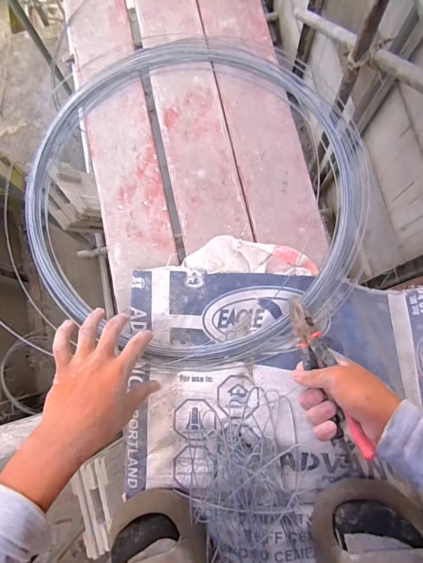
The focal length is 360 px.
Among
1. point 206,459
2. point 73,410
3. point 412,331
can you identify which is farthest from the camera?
point 412,331

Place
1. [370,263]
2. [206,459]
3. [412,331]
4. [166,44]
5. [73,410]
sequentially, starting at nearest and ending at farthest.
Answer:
[73,410] → [206,459] → [412,331] → [166,44] → [370,263]

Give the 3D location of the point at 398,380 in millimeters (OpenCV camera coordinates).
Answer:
(252, 133, 493)

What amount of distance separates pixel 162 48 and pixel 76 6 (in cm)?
17.1

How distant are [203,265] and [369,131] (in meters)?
1.505

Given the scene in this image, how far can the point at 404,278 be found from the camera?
161.8 centimetres

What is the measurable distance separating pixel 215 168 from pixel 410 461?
1.435ft

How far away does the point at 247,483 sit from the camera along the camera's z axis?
436 millimetres

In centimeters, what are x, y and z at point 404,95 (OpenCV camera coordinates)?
(72.7, -70.0, 137.4)

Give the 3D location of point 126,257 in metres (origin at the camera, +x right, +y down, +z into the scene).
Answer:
(-0.126, -0.035, 0.535)

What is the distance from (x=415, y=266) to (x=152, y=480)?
4.859ft

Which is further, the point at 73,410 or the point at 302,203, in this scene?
the point at 302,203

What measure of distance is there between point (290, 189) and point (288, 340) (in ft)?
0.731

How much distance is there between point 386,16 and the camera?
1.286m

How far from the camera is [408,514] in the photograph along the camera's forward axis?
1.398 feet

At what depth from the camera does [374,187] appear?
1.752 metres

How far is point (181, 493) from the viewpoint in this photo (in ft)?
1.471

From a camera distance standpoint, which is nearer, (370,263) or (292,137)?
(292,137)

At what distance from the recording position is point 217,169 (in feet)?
1.809

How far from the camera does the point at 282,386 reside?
480 mm

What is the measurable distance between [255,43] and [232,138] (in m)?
0.165

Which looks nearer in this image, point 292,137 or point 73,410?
point 73,410

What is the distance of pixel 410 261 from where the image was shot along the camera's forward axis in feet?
5.197
